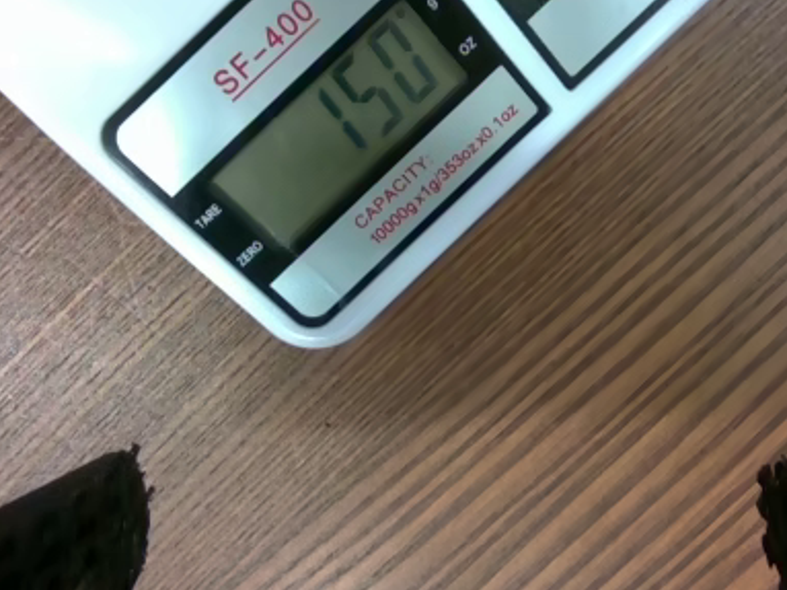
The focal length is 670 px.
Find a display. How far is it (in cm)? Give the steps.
Position in the image: (358, 112)
Opposite edges: (250, 215), (435, 37)
Apparent size = √((435 − 250)² + (215 − 37)²) = 257 px
Real size ≈ 5.0 cm
Distance from the camera = focal length × real size ÷ apparent size = 670 × 5.0 ÷ 257 = 13.0 cm
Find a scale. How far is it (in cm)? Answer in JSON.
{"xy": [309, 58], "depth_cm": 12.5}
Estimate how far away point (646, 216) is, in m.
0.163
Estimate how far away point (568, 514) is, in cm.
17.4
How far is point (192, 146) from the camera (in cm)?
12.4
